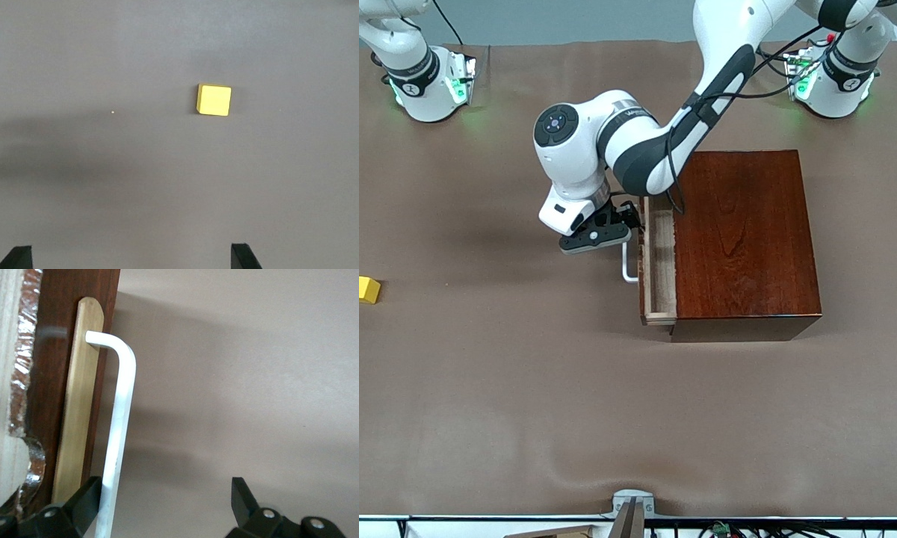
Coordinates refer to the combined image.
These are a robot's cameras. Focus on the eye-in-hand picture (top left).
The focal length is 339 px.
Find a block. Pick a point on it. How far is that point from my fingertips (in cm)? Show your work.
Where the fingertips would meet: at (132, 250), depth ≈ 16.4 cm
Block: at (215, 100), depth ≈ 57.9 cm
Ahead = object depth - fingertip depth = 57.9 - 16.4 = 41.5 cm
Right of the fingertips ≈ 11.5 cm
Down from the fingertips ≈ -10.8 cm
Distance = √(ahead² + right² + down²) = √(41.5² + 11.5² + (-10.8)²) = 44.4 cm
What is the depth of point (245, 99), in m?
0.627
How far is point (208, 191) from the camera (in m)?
0.666
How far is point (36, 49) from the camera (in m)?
0.609
